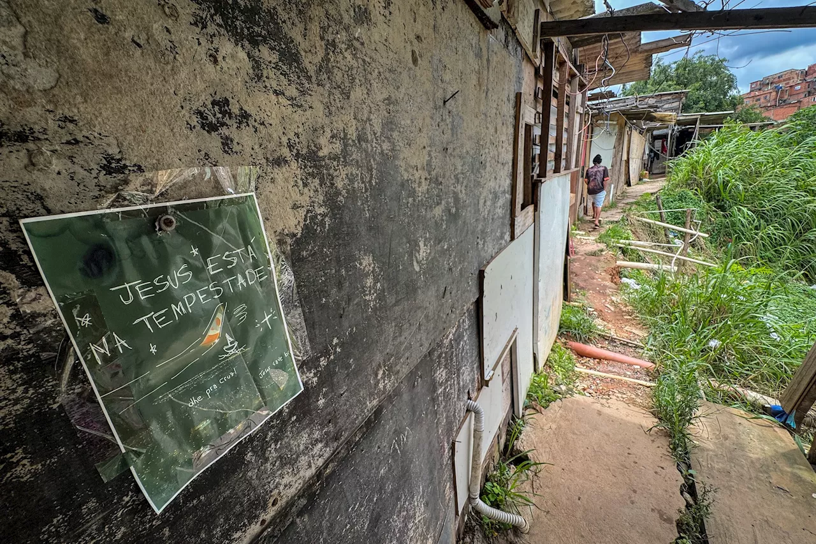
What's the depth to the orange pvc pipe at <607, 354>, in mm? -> About 3339 mm
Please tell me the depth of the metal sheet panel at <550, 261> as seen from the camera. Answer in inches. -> About 122.6 in
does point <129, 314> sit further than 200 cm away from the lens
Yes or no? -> No
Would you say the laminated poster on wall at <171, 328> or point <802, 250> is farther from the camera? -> Point <802, 250>
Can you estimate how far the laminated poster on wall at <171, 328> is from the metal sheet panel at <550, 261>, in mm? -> About 2791 mm
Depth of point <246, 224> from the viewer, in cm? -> About 92.1 cm
